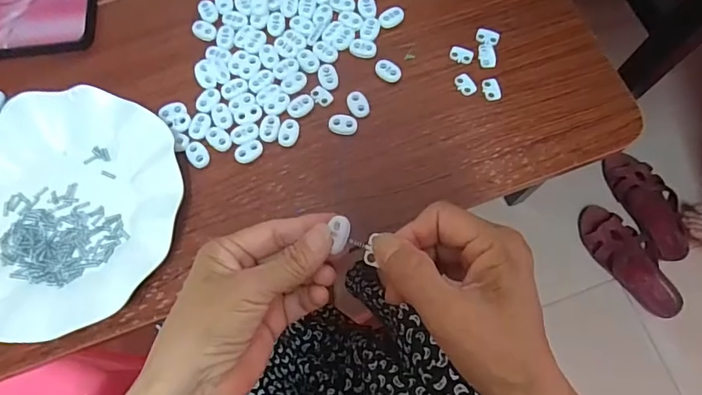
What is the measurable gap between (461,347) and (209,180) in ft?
0.762

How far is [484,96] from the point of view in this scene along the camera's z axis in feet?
1.234

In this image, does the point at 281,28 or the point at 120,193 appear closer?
the point at 120,193

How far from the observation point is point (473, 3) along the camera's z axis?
406 millimetres

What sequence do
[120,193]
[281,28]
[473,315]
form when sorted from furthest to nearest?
[281,28] > [120,193] > [473,315]

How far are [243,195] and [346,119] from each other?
0.101 meters

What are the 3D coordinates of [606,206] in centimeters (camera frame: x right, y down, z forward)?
(48.1, 1.7, 87.1)

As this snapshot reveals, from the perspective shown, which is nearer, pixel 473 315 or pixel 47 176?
pixel 473 315

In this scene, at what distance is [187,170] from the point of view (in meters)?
0.366

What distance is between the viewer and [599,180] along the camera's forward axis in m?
0.885

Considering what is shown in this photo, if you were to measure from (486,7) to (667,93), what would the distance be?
763 millimetres

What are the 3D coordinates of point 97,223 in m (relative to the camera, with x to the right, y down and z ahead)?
(-0.192, 0.020, 0.350)

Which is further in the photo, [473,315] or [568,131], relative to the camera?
[568,131]

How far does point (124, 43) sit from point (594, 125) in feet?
1.337

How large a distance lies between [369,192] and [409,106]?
79mm

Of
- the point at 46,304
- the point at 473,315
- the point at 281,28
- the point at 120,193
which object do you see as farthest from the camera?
the point at 281,28

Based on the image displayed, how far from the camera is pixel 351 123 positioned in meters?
0.369

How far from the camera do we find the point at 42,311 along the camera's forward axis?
1.058 feet

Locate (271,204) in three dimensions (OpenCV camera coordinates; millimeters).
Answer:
(-61, 6, 359)

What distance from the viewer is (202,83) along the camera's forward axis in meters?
0.378

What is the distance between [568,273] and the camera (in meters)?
0.884

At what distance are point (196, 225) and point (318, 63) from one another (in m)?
0.165

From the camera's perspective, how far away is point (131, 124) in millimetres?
358
